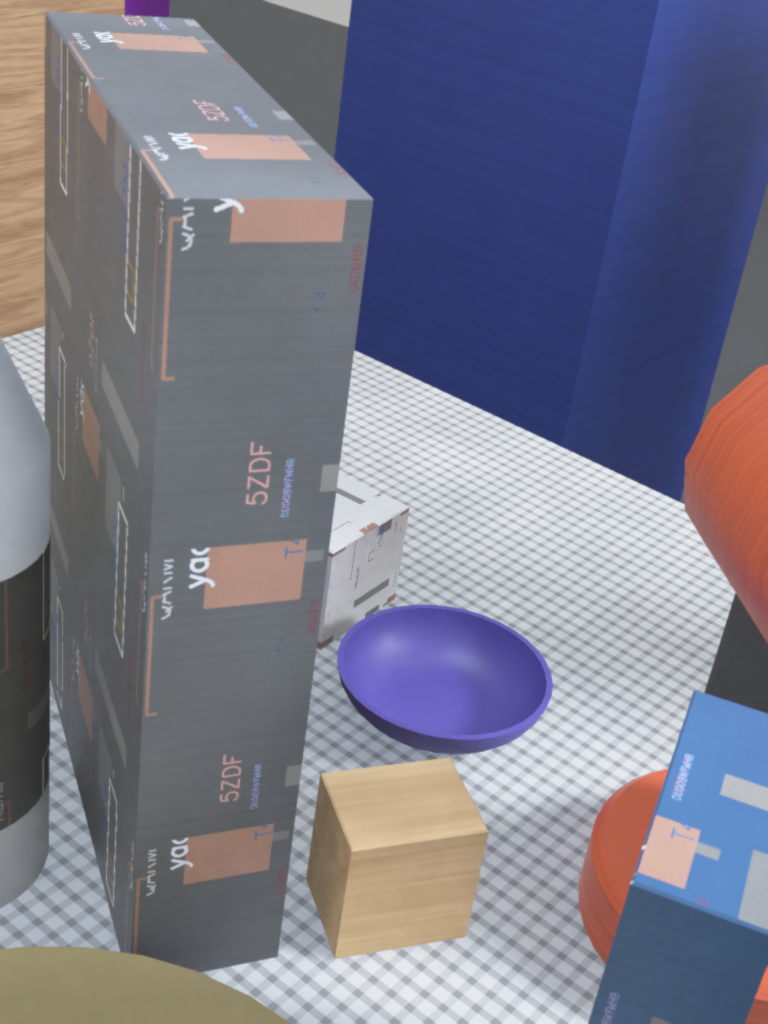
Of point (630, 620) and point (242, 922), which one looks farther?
point (630, 620)

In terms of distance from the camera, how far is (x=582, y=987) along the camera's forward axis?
0.530 m

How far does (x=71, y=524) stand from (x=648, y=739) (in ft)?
0.974

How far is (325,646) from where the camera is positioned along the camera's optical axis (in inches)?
27.39

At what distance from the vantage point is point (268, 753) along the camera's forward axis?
1.527 ft

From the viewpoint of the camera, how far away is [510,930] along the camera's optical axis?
550mm

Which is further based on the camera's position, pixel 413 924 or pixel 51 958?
pixel 413 924

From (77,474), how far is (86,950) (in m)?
0.173

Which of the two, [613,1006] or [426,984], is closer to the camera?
[613,1006]

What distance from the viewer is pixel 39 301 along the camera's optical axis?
1120mm

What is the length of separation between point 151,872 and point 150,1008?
1.84 inches

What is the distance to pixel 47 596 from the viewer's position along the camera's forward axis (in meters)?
0.486

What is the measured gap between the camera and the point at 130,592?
0.440 m

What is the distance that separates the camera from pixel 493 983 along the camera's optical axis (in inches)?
20.70

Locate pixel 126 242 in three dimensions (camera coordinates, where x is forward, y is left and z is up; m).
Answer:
(0.403, 0.075, 0.079)

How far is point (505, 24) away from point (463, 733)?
125.0 centimetres

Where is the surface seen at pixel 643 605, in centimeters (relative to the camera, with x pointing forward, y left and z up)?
(76.6, -14.4, -5.2)
